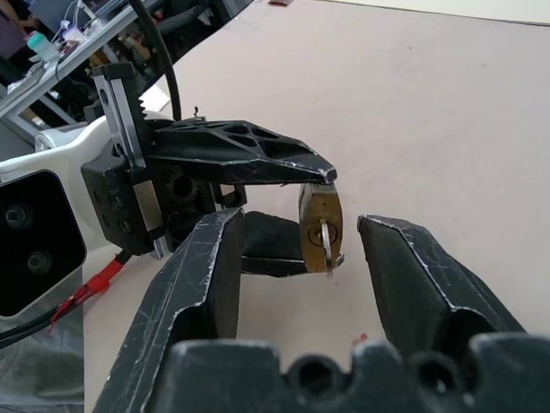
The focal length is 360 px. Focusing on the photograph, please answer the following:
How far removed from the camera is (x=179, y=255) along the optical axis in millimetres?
74

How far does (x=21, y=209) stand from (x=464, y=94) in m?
0.243

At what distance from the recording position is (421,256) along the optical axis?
7.3cm

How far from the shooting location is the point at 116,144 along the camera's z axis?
13.5 cm

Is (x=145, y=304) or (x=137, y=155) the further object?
(x=137, y=155)

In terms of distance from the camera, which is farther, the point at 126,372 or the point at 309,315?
the point at 309,315

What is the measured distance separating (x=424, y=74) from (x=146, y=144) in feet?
0.691

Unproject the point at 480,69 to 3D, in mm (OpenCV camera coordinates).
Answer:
(135, -90, 231)

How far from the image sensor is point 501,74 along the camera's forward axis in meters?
0.220

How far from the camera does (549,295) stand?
0.449 feet

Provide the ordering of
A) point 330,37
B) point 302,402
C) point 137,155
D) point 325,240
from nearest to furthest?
1. point 302,402
2. point 325,240
3. point 137,155
4. point 330,37

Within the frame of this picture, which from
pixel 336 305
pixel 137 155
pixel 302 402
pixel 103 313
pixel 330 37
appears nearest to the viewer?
pixel 302 402

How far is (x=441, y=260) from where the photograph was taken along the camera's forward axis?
0.235 ft

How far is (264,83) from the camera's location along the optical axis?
0.378 metres

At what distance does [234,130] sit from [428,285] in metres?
0.089

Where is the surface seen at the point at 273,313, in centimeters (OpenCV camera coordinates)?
(-0.1, 5.8, 19.3)

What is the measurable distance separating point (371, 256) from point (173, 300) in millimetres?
67

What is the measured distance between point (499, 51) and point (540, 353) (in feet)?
0.791

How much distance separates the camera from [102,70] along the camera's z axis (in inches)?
4.81

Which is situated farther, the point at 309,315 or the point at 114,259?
the point at 114,259

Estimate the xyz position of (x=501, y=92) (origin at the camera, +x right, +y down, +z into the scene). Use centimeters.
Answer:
(13.6, -6.8, 21.0)

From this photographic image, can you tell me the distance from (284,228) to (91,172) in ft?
0.257

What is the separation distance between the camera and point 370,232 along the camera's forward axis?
4.39 inches
